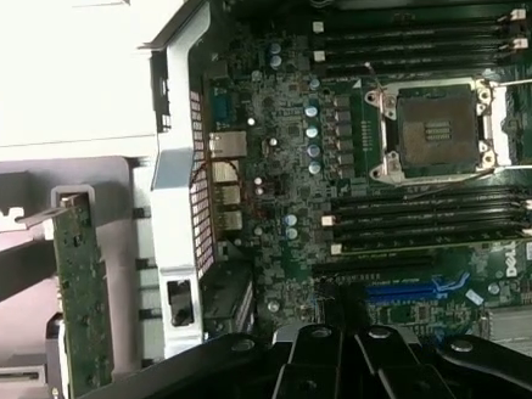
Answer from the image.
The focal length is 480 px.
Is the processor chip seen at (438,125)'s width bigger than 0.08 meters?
no
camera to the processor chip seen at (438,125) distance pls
about 0.350 meters
